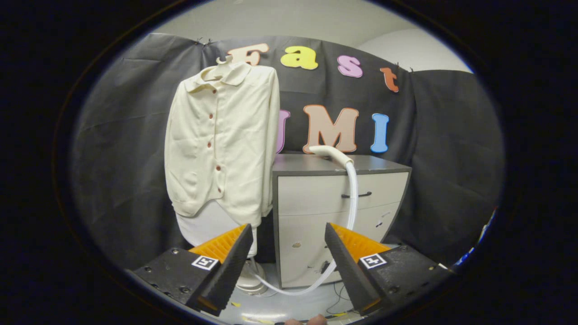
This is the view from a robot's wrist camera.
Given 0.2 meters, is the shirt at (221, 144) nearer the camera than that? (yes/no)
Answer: No.
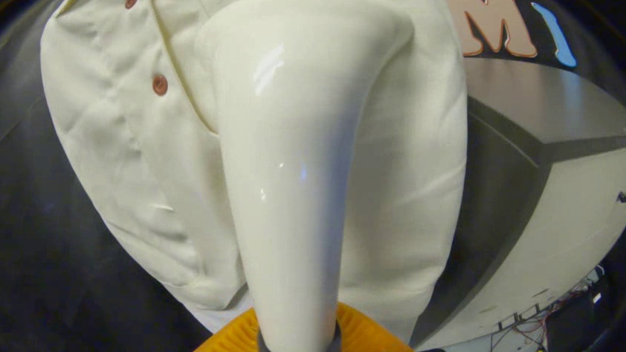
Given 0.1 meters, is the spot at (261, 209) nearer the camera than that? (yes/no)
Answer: Yes.
